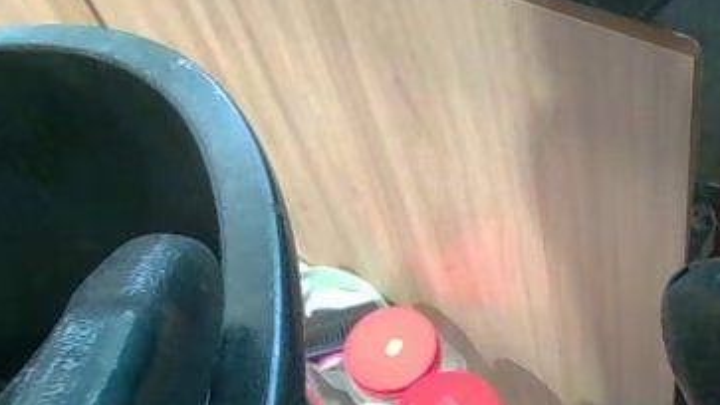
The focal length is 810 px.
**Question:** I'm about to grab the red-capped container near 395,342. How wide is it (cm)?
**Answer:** 10.7

